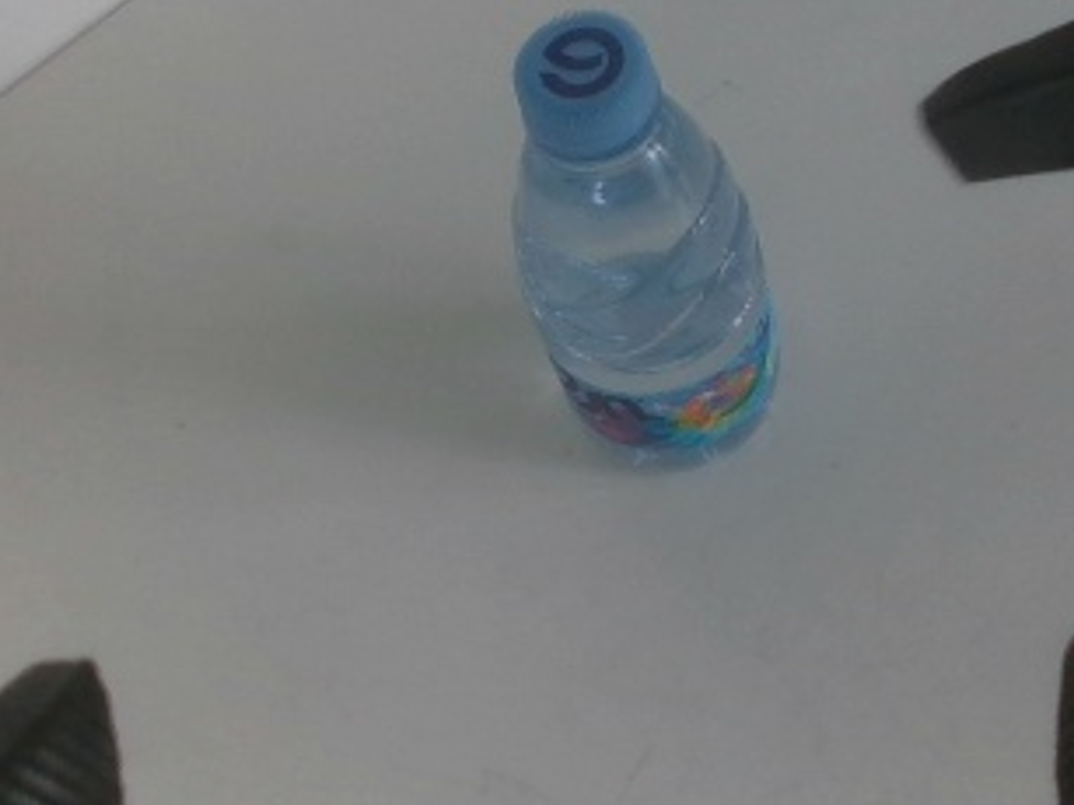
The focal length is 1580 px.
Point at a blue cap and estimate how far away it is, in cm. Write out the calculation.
Pixel: (585, 71)
Endpoints: (563, 16), (609, 155)
Apparent size = sqrt((609 - 563)^2 + (155 - 16)^2) = 146 px
Actual size ≈ 3.2 cm
Distance = focal length * actual size / apparent size = 1580 * 3.2 / 146 = 34.6 cm
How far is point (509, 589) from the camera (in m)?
0.474
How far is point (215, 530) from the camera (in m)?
0.510
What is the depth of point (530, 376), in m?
0.510
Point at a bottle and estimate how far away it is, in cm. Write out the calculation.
Pixel: (631, 211)
Endpoints: (519, 260), (745, 213)
Apparent size = sqrt((745 - 519)^2 + (260 - 213)^2) = 231 px
Actual size ≈ 5.9 cm
Distance = focal length * actual size / apparent size = 1580 * 5.9 / 231 = 40.4 cm
